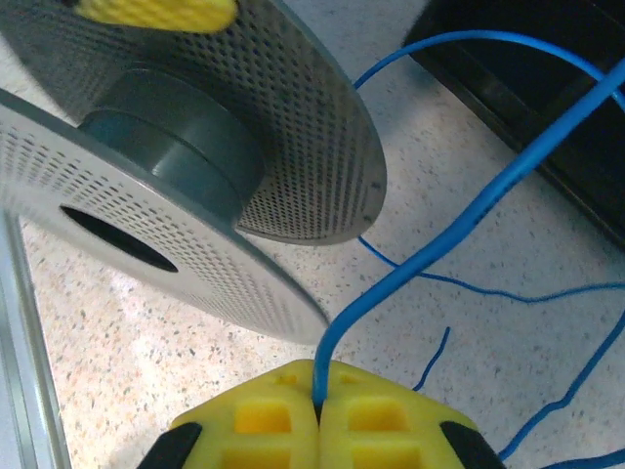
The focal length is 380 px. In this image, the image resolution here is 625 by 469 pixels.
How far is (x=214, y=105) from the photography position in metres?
0.117

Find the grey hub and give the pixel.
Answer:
(166, 147)

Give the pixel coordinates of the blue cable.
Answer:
(460,221)

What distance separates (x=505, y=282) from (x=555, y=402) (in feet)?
0.274

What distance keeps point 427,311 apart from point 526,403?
0.287 feet

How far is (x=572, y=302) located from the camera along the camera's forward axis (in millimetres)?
269

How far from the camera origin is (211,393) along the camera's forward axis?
0.260 m

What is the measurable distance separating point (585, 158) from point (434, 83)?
127 millimetres

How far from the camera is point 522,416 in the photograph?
25.2 centimetres

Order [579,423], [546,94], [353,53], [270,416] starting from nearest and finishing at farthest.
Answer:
[270,416] → [579,423] → [546,94] → [353,53]

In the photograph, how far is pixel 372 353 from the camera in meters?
0.264

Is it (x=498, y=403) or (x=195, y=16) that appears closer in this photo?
(x=195, y=16)

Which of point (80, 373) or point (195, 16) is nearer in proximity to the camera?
point (195, 16)

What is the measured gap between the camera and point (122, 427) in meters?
0.256

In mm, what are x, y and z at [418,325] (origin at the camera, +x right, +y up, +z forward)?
(73, -61, 268)

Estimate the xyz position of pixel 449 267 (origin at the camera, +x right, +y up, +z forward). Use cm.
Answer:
(9.8, -2.1, 27.7)

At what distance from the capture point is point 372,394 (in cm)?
7.3

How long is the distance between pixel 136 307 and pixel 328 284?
140mm

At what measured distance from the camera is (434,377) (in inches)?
10.20
